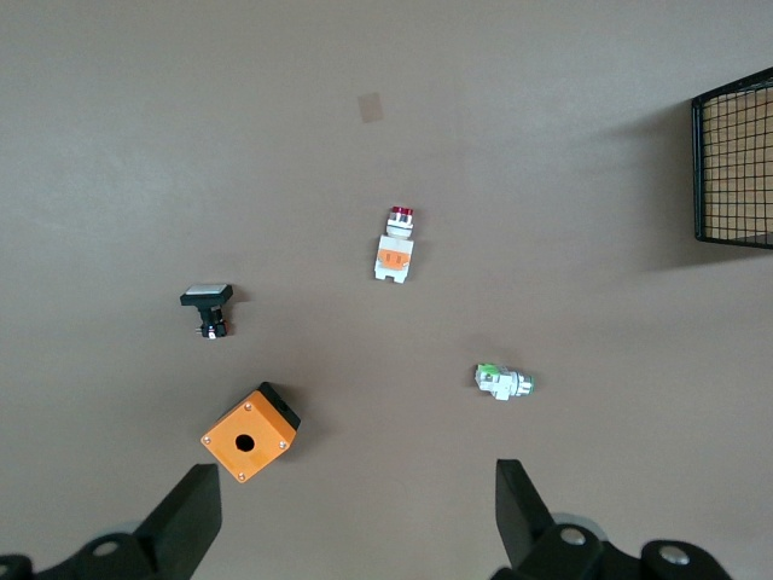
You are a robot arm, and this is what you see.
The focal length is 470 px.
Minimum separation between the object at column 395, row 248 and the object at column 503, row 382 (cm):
13.3 centimetres
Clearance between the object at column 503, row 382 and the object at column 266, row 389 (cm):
21.7 centimetres
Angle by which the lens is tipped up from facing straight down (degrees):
11°
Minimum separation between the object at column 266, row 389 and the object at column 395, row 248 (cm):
19.0 centimetres
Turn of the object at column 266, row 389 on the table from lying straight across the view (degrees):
48°
